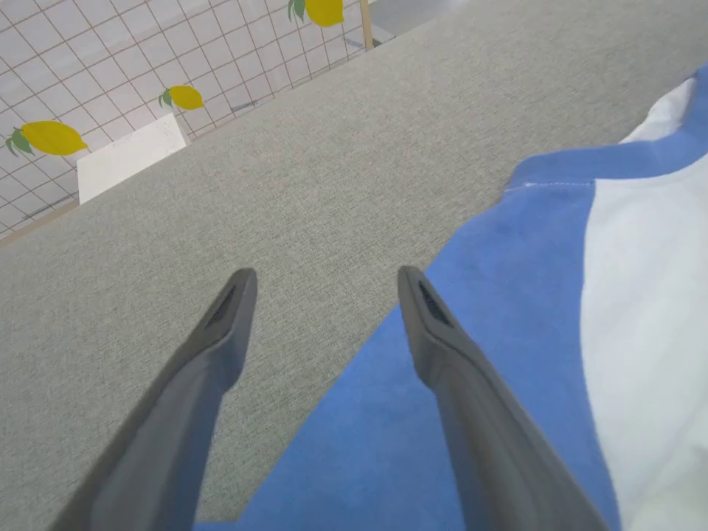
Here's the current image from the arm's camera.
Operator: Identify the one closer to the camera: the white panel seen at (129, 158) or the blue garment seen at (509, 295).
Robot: the blue garment
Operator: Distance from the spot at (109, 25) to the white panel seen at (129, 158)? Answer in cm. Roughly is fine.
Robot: 22 cm
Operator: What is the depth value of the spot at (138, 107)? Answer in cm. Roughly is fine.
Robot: 65 cm
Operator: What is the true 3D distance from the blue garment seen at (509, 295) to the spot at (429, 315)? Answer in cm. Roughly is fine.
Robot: 9 cm
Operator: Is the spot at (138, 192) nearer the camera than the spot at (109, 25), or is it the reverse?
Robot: the spot at (138, 192)
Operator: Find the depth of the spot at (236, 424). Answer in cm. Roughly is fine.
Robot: 16 cm
